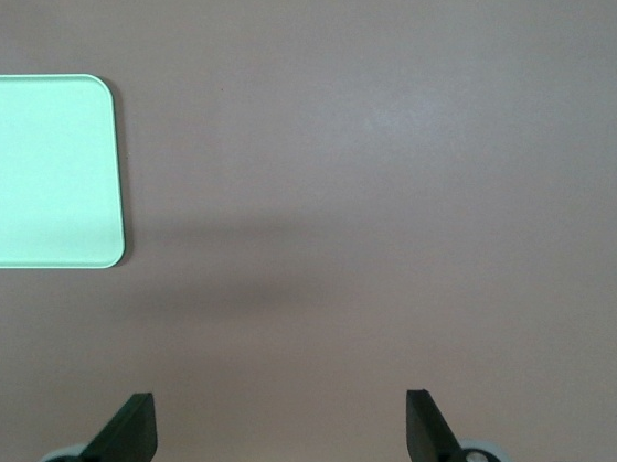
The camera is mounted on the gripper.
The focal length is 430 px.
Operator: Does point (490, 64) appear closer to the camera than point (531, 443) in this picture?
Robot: Yes
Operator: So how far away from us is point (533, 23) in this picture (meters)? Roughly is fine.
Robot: 0.55 m
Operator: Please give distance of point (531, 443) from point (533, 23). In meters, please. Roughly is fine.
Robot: 0.61 m
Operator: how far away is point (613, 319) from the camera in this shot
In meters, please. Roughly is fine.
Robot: 0.61 m
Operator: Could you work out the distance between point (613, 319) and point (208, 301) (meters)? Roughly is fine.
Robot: 0.59 m
